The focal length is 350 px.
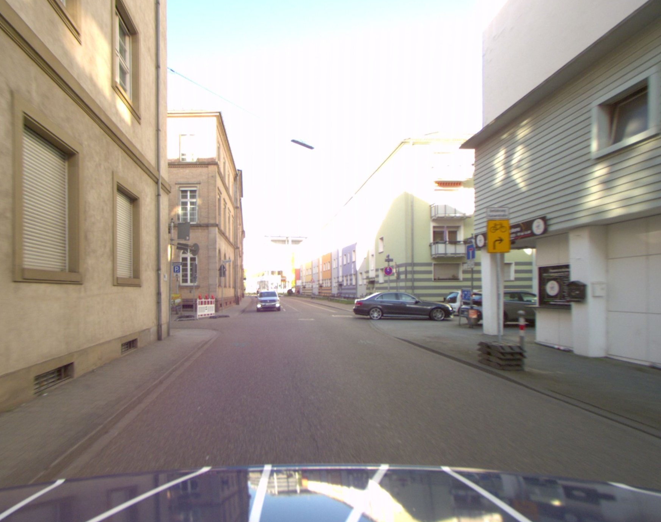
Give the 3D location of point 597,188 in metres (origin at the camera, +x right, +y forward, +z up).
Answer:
(5.35, 8.48, 1.44)

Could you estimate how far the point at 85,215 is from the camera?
5.56 meters

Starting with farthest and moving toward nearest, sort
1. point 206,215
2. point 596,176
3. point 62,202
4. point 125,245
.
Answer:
point 206,215, point 596,176, point 125,245, point 62,202

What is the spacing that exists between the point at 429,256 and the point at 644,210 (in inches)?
771

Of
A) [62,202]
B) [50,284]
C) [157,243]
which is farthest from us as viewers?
[157,243]

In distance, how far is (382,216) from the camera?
1298 inches

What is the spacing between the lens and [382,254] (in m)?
32.0

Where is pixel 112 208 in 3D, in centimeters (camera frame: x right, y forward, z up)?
(-456, 660, 111)

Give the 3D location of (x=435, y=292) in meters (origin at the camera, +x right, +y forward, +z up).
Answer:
(7.32, 26.94, -2.38)

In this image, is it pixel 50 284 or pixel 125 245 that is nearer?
pixel 50 284

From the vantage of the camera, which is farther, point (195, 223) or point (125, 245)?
point (195, 223)

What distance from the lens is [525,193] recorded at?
10.5 m

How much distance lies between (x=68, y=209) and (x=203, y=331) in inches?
341

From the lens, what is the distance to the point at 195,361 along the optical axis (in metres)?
7.61

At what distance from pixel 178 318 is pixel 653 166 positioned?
54.9 feet

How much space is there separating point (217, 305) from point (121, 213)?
1546cm

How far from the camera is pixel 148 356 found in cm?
749

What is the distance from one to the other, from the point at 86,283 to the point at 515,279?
28.7 meters

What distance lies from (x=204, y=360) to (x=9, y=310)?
450 centimetres

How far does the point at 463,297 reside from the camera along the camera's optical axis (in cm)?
1536

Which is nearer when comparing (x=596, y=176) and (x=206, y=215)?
(x=596, y=176)

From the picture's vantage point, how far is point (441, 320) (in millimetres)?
18957

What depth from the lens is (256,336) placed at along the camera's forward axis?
11664 millimetres
